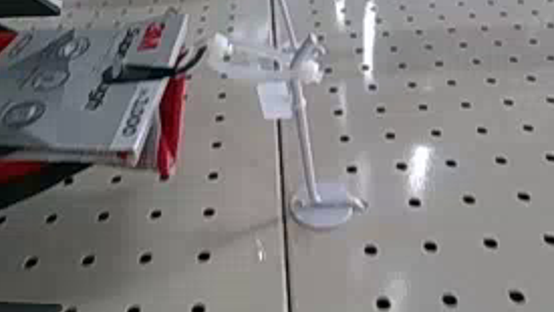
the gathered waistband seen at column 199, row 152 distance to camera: Not visible
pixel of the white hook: column 305, row 139
